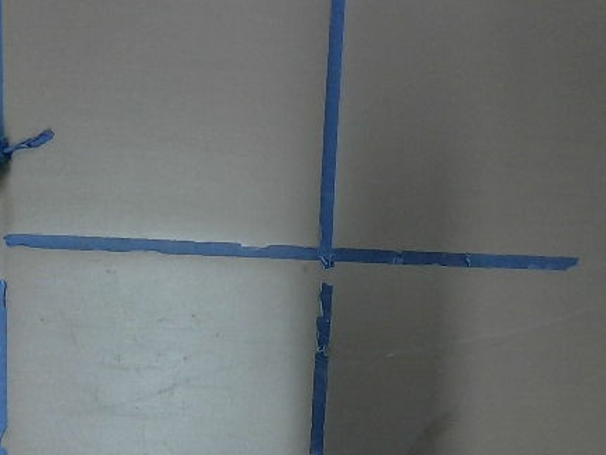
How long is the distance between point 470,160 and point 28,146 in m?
0.32

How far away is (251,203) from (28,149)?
0.538 feet

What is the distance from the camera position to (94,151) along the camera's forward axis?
0.47 m

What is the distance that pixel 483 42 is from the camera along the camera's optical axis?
0.47 metres

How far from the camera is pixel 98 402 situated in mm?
479

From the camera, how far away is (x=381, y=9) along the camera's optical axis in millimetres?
463

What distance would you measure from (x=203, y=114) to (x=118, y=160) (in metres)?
0.07

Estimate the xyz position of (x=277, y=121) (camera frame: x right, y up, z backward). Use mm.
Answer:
(-18, 76, -467)

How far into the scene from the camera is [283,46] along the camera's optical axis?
463 millimetres

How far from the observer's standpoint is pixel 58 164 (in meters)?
0.47

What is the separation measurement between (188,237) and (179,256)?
16mm

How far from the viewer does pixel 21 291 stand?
471 millimetres

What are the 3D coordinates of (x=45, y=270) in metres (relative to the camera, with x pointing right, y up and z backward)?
(-0.189, -0.032, -0.471)

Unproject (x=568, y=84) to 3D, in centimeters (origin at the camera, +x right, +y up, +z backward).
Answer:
(18.9, 10.1, -47.0)

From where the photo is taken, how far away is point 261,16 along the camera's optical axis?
0.46m

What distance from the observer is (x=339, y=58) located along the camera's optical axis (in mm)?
465

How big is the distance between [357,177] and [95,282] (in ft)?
0.68
